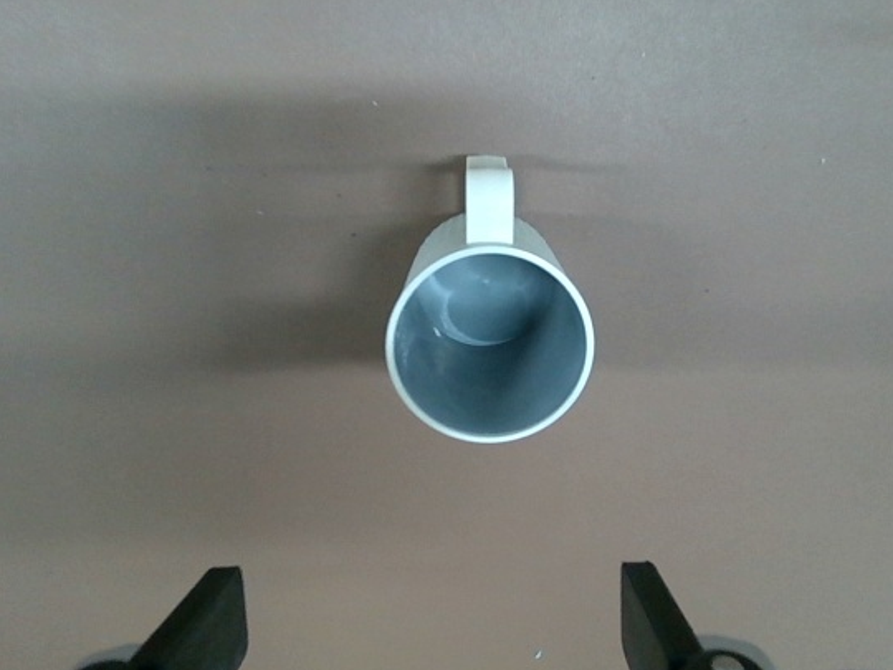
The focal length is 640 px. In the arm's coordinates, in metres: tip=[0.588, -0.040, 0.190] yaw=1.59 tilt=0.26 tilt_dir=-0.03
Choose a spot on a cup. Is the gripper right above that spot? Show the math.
Cup: pixel (490, 338)
Where the gripper would land: (456, 323)
Error right in the image ≈ 0.018 m
Error up in the image ≈ -0.009 m
Image right, in the arm's axes = (cos(yaw), sin(yaw)) = (cos(1.59), sin(1.59)) = (-0.019, 1.000)
Image up, in the arm's axes = (-sin(yaw), cos(yaw)) = (-1.000, -0.019)
Move = error right × image right + error up × image up = 0.018 × (-0.019, 1.000) + (-0.009) × (-1.000, -0.019) = (0.009, 0.018) m
Goal = tip + move = (0.588, -0.040) + (0.009, 0.018) = (0.597, -0.022) m
Length of the move = √(0.009² + 0.018²) = 0.02012 m
Lined up (within 0.02 m)? 0.02012 ≥ 0.02, so no
